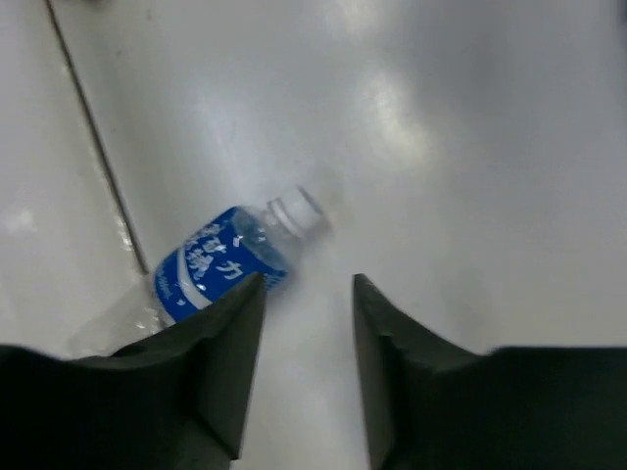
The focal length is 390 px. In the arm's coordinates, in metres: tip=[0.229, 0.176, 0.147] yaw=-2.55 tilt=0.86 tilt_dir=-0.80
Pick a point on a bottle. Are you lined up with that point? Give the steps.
Bottle: pixel (247, 240)
Where the gripper would land if lowered straight down: (352, 254)
Error right in the image ≈ -0.058 m
Error up in the image ≈ 0.012 m
Image right, in the arm's axes = (cos(yaw), sin(yaw)) = (cos(-2.55), sin(-2.55)) = (-0.830, -0.558)
Image up, in the arm's axes = (-sin(yaw), cos(yaw)) = (0.558, -0.830)
Move = error right * image right + error up * image up = -0.058 * (-0.830, -0.558) + 0.012 * (0.558, -0.830) = (0.055, 0.022) m
New position = tip + move = (0.229, 0.176) + (0.055, 0.022) = (0.284, 0.198) m
Length of the move = sqrt(0.055^2 + 0.022^2) = 0.059 m
Lined up (within 0.02 m)? 0.059 >= 0.02, so no
